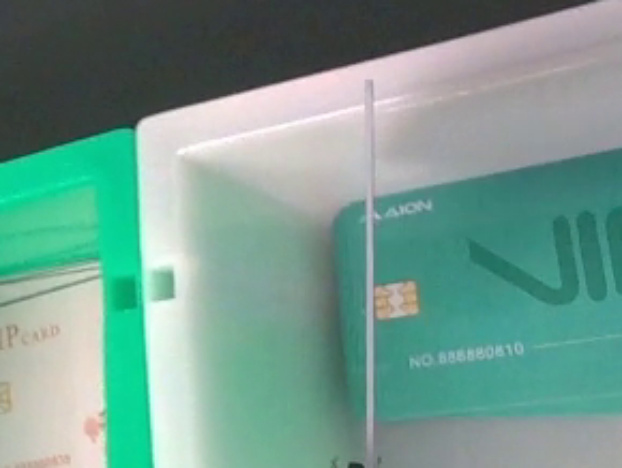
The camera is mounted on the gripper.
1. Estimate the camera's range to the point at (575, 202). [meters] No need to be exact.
About 0.19 metres.
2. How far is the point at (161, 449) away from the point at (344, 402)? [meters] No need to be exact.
About 0.07 metres.
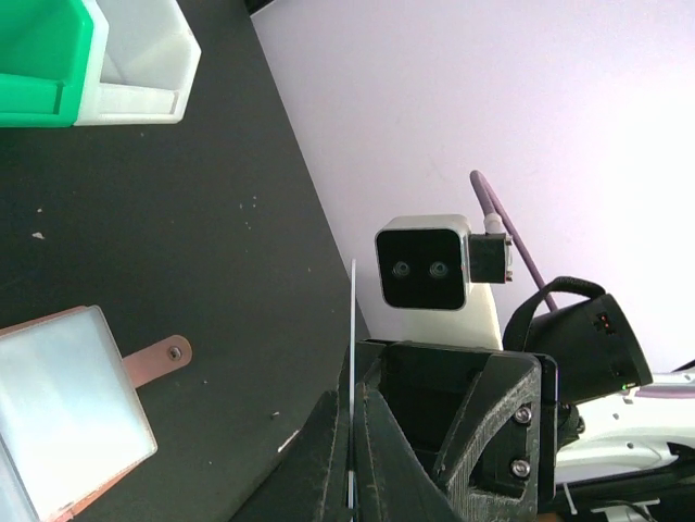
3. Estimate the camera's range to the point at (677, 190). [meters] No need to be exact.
About 0.62 metres.
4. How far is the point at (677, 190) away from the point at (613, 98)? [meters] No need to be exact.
About 0.17 metres.
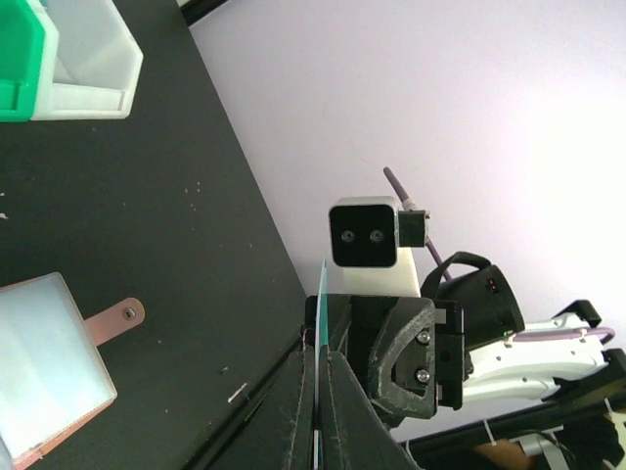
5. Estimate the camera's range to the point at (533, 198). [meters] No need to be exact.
About 0.68 metres.
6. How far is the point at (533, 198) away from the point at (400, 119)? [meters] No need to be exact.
About 0.28 metres.
